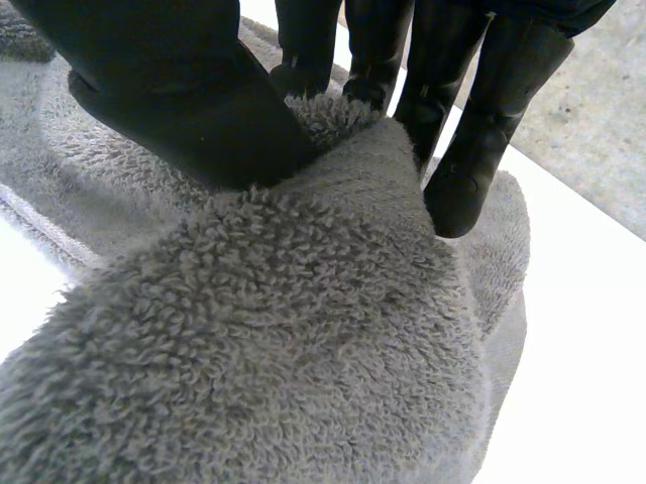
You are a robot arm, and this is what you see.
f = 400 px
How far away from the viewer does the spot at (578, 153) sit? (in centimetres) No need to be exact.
About 54 centimetres.
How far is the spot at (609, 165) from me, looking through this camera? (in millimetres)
Somewhere near 526 millimetres.
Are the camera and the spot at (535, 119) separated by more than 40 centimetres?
yes
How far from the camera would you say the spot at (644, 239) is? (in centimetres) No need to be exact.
53 centimetres or so.
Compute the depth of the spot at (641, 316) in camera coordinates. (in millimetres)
It's about 416 millimetres away.
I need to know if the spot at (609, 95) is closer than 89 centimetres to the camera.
yes
